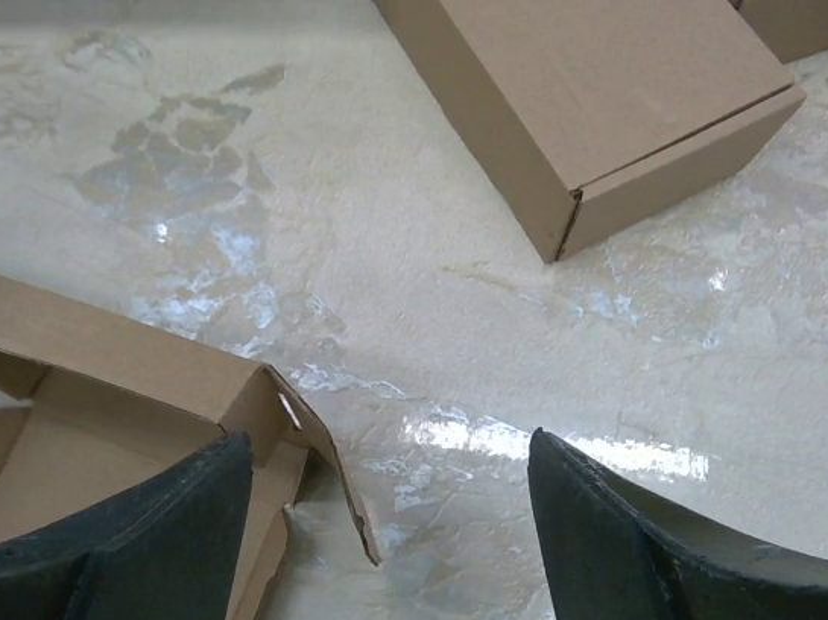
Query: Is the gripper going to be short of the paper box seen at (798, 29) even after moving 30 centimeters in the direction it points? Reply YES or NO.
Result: NO.
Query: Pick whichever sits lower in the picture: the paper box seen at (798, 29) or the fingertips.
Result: The fingertips.
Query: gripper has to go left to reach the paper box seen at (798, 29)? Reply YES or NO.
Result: NO.
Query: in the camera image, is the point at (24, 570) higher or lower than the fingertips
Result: Lower.
